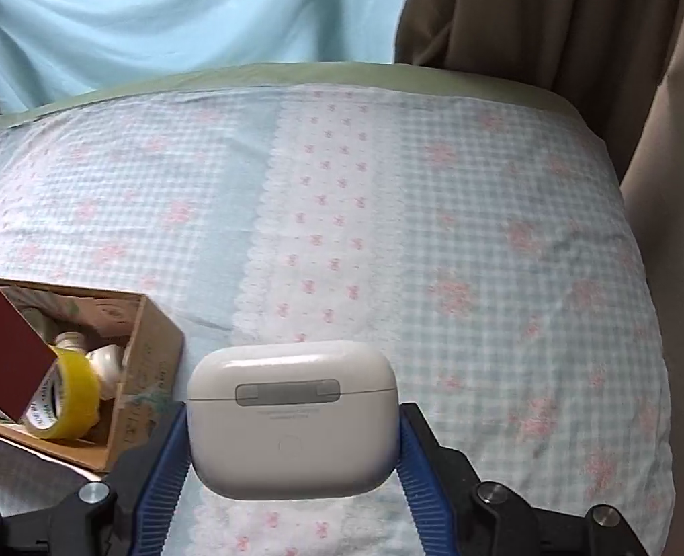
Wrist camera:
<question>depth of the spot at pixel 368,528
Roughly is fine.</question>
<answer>Estimated at 13 in.</answer>
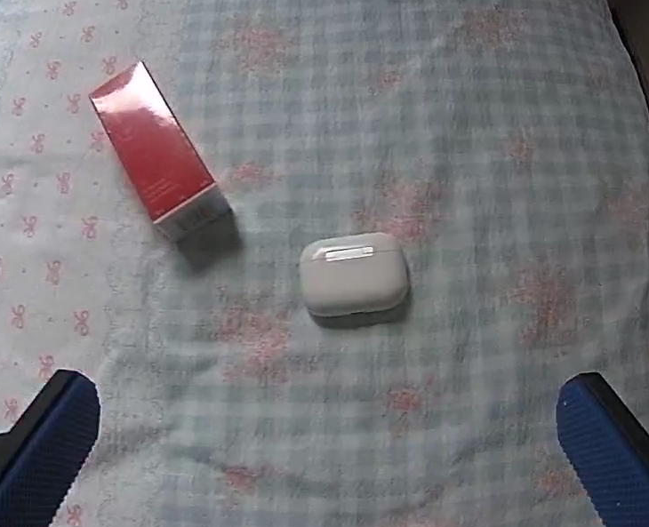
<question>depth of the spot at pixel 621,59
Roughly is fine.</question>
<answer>Estimated at 15 in.</answer>
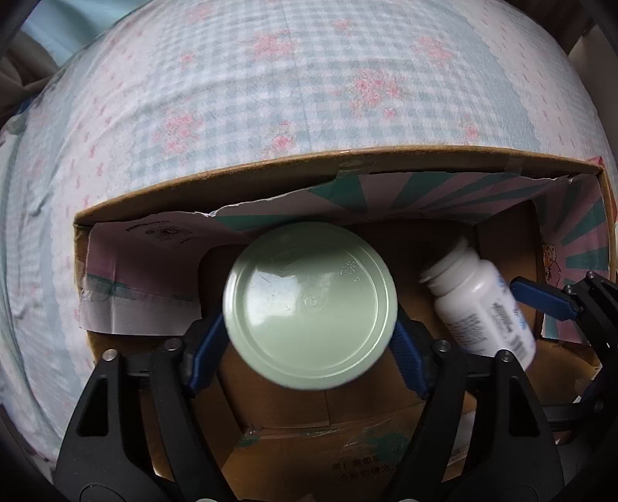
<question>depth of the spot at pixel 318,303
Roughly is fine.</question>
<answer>Estimated at 3 in.</answer>
